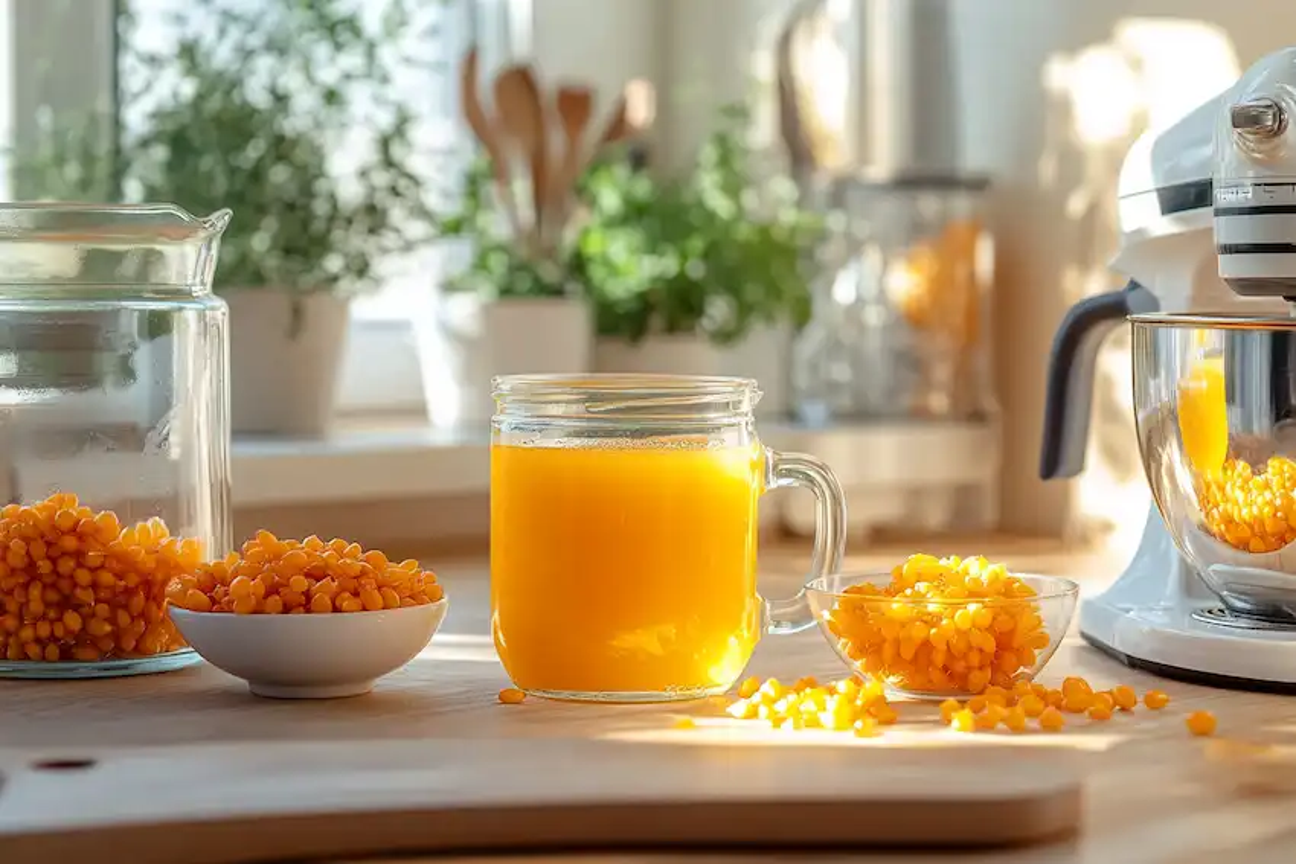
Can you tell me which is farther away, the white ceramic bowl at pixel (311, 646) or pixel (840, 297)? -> pixel (840, 297)
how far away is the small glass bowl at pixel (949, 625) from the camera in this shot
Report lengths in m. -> 1.14
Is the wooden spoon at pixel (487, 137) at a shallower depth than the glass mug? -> no
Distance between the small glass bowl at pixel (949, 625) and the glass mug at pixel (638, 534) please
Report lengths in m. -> 0.12
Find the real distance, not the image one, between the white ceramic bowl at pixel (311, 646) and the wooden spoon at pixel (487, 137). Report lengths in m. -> 0.84
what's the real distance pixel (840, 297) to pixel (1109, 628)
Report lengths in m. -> 0.72
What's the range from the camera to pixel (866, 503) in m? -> 1.96
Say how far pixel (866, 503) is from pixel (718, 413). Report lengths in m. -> 0.83
